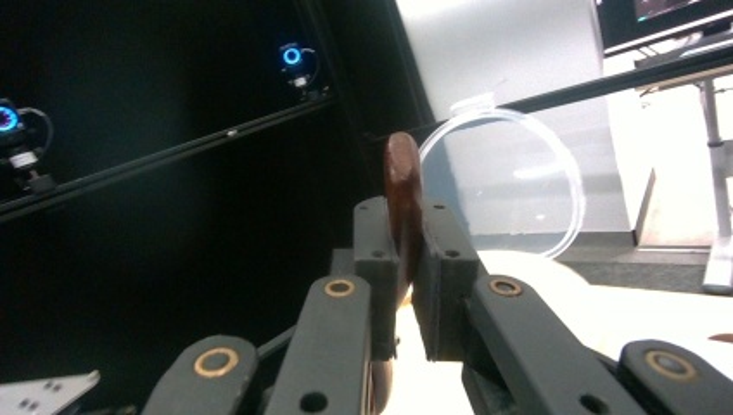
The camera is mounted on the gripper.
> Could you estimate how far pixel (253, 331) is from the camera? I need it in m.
1.296 meters
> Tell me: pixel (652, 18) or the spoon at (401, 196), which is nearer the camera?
the spoon at (401, 196)
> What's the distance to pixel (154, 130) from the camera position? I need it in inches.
43.5 inches
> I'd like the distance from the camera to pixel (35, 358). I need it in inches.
35.5 inches
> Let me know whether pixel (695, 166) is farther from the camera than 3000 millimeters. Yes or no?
no
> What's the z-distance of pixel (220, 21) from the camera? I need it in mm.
1272 millimeters
